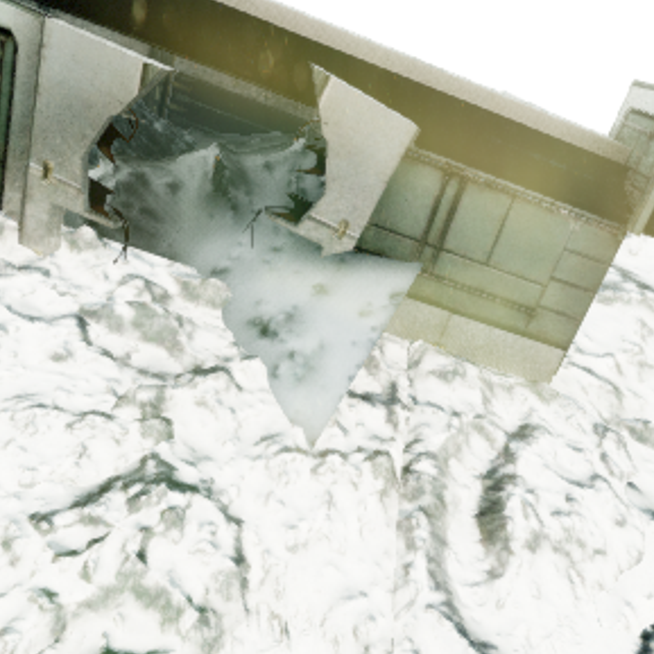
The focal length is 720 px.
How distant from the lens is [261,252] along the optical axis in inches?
404

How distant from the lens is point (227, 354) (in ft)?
29.1

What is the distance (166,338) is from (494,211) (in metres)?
4.49

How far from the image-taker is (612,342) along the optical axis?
12.0 m

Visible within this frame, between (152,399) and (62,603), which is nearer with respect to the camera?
(62,603)

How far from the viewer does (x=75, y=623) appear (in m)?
5.44

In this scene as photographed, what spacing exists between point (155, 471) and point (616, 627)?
16.0 ft

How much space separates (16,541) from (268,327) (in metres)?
3.99

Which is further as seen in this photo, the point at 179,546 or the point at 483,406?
the point at 483,406

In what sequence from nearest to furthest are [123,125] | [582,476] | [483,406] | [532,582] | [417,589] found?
[417,589] < [532,582] < [582,476] < [483,406] < [123,125]

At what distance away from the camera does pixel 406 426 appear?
8670 mm

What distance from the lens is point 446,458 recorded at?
8345mm

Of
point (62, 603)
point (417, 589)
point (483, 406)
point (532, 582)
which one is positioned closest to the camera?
point (62, 603)

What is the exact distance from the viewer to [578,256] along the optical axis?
9761 mm

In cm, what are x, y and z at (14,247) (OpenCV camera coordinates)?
(-370, -88, 950)

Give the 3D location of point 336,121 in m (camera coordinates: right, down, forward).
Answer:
(0.18, -2.43, 9.21)

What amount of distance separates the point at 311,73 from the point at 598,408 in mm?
6047

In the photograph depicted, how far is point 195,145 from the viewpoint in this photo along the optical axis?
12759mm

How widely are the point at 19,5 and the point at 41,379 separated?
4.32 meters

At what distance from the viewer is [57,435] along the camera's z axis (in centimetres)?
688

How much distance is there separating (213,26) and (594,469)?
7.43m

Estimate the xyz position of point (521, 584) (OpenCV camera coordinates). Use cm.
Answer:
(199, 263, 691)

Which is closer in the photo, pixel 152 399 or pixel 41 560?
pixel 41 560
